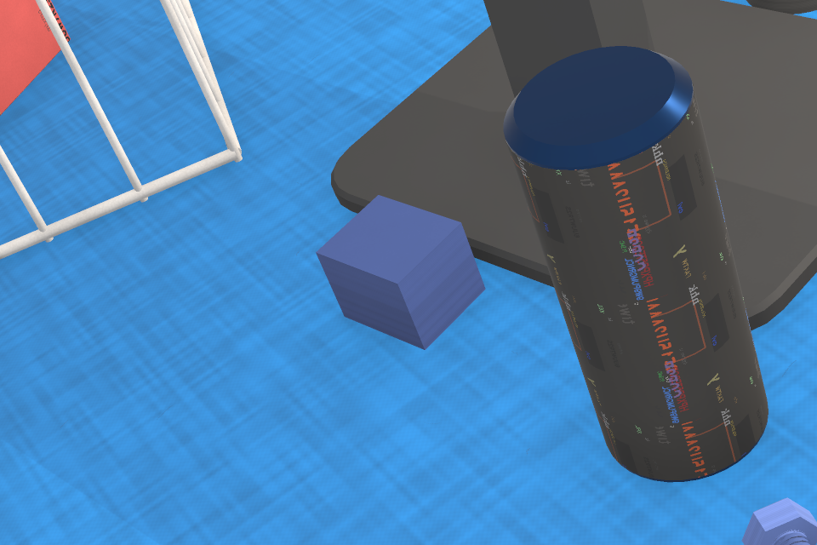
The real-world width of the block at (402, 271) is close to 5.4 centimetres.
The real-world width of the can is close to 5.2 centimetres.
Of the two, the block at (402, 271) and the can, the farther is the block.
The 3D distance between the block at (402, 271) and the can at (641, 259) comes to 14.7 centimetres.
